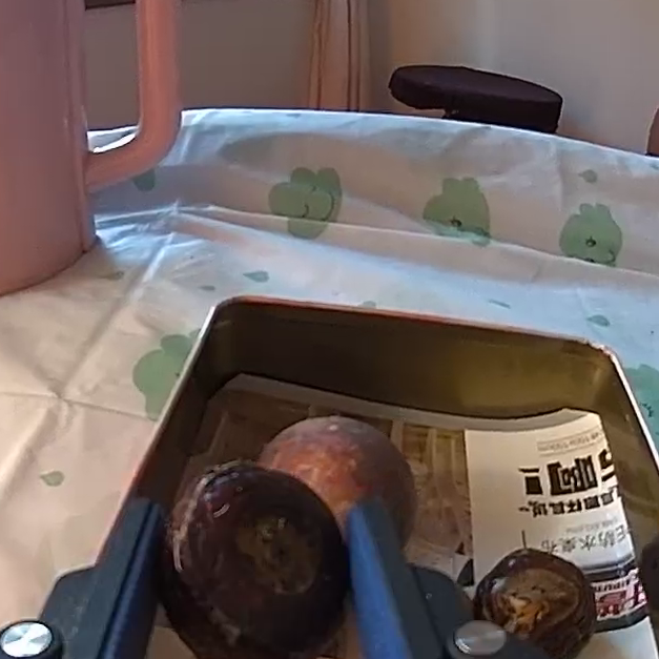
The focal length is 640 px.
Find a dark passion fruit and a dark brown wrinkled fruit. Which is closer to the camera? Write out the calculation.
Dark passion fruit: at (351, 464), depth ≈ 16.3 cm
Dark brown wrinkled fruit: at (251, 578), depth ≈ 10.3 cm
Depths: 10.3 < 16.3
Answer: dark brown wrinkled fruit
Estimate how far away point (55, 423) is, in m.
0.240
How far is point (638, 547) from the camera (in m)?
0.168
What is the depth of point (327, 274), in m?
0.340
